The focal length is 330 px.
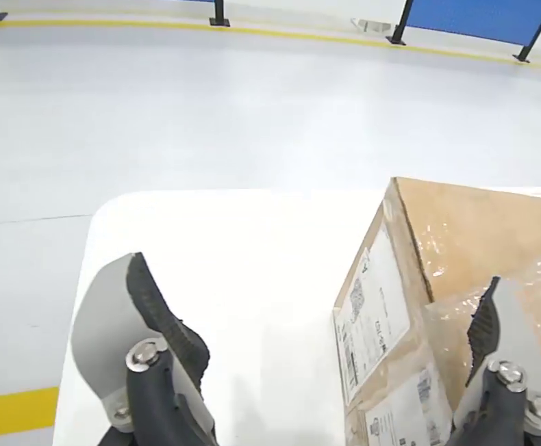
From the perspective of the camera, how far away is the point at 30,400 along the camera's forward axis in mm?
819

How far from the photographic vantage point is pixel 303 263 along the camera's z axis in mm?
348

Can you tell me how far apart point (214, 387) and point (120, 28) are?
8.652 feet

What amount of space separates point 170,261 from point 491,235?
282 millimetres

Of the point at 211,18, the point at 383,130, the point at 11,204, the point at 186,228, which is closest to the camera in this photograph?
the point at 186,228

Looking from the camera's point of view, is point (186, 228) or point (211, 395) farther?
point (186, 228)

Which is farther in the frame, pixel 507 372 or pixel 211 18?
pixel 211 18

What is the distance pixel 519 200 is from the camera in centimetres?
19.2

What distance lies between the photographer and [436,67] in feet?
8.160

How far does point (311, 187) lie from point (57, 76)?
144.1 centimetres

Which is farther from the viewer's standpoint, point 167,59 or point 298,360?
point 167,59

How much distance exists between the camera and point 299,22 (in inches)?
104.48

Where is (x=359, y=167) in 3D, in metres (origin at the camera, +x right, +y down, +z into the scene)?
(0.423, -0.267, 1.557)

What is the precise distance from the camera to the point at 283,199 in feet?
1.344

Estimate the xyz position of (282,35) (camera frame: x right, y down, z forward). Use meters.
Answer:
(0.091, -1.344, 2.514)

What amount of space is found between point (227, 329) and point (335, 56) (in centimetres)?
248.9

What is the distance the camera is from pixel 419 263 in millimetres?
156

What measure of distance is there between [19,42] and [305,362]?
260.1 centimetres

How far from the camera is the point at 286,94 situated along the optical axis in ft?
6.370

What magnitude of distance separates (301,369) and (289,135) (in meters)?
1.509

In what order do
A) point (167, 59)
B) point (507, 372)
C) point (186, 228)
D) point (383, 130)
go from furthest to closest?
point (167, 59), point (383, 130), point (186, 228), point (507, 372)

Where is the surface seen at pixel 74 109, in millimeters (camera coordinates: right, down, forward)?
(-892, -517, 1682)

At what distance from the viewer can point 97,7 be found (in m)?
2.458
